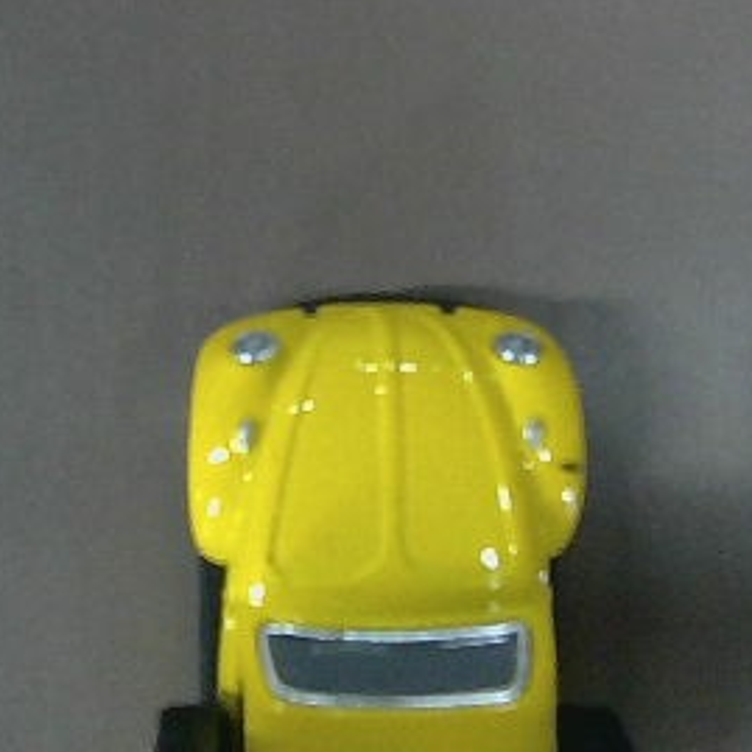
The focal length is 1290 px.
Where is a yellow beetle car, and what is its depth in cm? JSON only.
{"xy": [384, 445], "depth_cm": 14.4}
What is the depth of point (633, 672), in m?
0.176
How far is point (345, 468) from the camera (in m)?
0.143
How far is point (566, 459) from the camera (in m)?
0.149
